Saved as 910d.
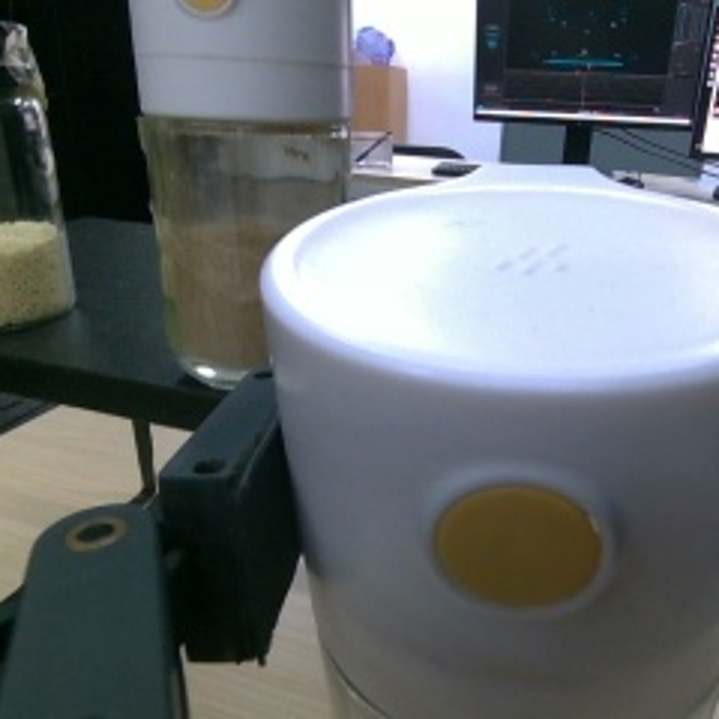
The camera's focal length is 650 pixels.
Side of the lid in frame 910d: right.
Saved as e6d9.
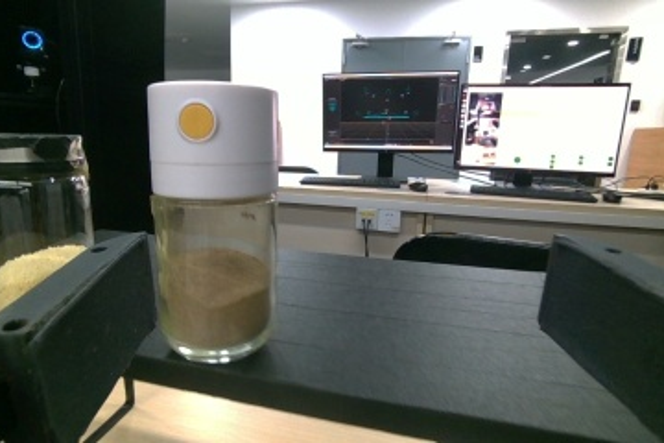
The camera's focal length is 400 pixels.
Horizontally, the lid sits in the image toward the left.
